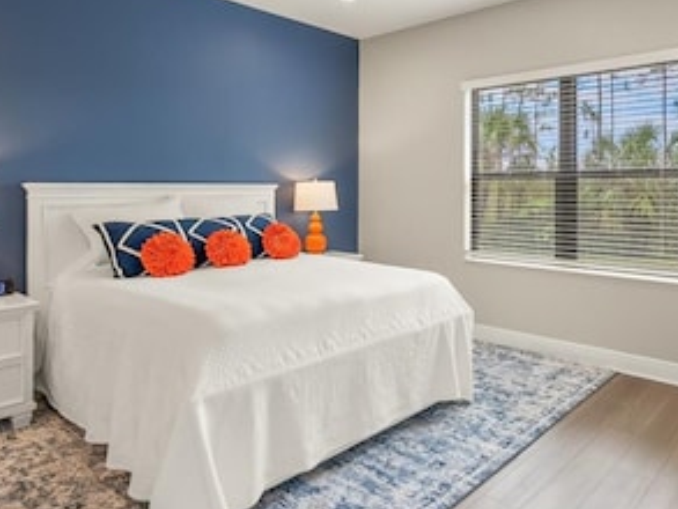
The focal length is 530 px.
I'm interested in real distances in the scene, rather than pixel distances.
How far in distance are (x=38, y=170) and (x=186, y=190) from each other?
2.80ft

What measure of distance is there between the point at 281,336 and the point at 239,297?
341 mm

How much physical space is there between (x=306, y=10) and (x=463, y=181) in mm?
1848

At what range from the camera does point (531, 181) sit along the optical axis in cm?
373

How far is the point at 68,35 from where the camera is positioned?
3.52 m

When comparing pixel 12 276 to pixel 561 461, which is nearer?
pixel 561 461

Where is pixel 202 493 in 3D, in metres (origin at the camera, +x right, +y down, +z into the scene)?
(-0.40, 0.76, 2.06)

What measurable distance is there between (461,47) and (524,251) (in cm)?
169

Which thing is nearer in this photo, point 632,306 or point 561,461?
point 561,461

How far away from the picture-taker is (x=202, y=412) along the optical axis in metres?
2.09

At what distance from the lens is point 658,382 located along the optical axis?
301 cm

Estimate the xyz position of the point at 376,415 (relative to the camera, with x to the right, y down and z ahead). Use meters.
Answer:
(0.22, 0.72, 2.63)

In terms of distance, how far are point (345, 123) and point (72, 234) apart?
227cm

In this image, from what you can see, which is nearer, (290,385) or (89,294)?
(290,385)

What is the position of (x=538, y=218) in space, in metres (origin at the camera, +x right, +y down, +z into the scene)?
(1.50, -0.27, 3.73)

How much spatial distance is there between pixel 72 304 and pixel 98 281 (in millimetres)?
158

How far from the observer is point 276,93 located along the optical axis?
4.42m

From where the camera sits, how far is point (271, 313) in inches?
92.0

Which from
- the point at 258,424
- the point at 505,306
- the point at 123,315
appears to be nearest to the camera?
the point at 258,424

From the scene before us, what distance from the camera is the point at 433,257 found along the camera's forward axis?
174 inches

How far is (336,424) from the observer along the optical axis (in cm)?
251

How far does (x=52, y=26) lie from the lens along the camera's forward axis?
3.46 meters

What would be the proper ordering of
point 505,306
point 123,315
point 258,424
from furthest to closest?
point 505,306 → point 123,315 → point 258,424
